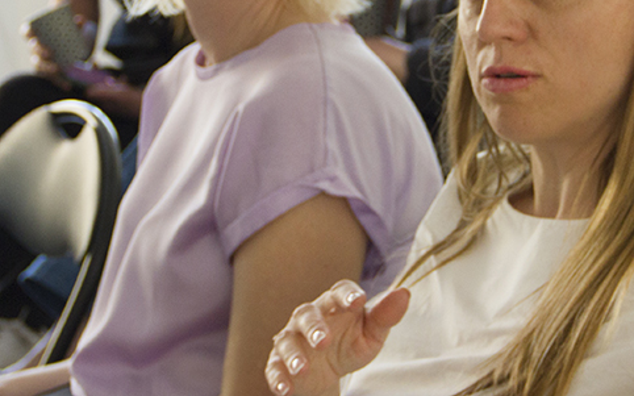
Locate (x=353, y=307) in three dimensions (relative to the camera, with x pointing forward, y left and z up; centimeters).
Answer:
(113, -3, -9)

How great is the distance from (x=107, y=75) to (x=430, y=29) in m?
0.73

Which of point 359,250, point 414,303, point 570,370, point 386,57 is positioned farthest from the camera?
point 386,57

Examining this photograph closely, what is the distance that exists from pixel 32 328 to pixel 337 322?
1.31 m

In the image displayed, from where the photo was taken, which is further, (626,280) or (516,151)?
(516,151)

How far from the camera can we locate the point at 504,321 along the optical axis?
3.82 ft

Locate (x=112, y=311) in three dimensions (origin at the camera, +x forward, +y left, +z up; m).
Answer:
(1.66, 0.24, -0.13)

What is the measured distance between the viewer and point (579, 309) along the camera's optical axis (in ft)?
3.51

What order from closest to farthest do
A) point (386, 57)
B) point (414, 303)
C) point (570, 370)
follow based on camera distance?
point (570, 370), point (414, 303), point (386, 57)

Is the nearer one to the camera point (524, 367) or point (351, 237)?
point (524, 367)

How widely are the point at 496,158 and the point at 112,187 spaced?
0.67 metres

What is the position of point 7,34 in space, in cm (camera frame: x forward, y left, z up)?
(538, 117, 62)

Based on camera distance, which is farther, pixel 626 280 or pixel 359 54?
pixel 359 54

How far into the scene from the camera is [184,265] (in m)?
1.56

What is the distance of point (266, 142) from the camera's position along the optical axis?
59.8 inches

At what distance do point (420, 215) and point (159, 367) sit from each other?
348mm

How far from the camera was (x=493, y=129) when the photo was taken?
48.6 inches

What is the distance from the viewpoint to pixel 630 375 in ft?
3.41

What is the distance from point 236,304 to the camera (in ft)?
4.83

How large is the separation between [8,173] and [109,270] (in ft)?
1.69

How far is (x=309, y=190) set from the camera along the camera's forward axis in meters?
1.47

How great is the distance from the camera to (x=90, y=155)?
6.46 ft

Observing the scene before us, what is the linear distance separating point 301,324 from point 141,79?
6.85 ft
